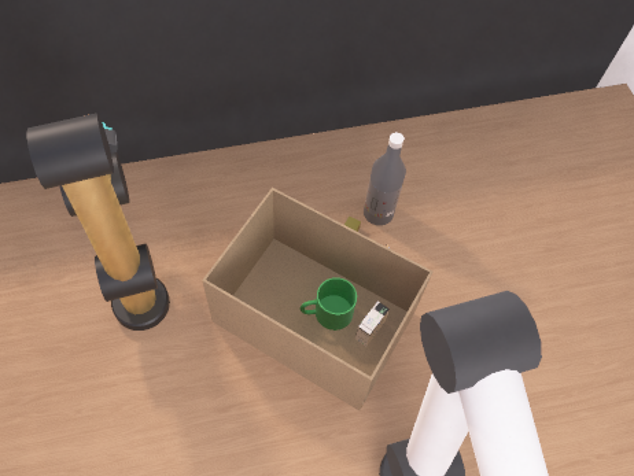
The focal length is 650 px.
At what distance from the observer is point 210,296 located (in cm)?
134.0

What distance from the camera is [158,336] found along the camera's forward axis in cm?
145.4

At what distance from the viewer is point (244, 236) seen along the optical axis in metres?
1.378

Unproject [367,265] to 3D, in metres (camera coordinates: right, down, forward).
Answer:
(0.108, 0.060, 1.438)

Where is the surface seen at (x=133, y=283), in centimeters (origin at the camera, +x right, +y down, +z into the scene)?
(-37.0, 9.2, 129.9)

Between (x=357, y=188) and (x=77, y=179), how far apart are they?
2.738 feet

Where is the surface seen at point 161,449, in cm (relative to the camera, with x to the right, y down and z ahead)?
(-32.2, 43.5, 133.9)

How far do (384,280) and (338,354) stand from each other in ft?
0.634

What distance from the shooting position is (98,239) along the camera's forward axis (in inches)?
45.34

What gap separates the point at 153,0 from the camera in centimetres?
137.4

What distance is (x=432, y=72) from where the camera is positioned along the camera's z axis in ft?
5.901

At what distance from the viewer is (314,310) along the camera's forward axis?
4.826 feet

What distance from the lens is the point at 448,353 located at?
2.552 ft

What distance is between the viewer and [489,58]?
1.803 m

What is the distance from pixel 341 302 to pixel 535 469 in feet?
2.478
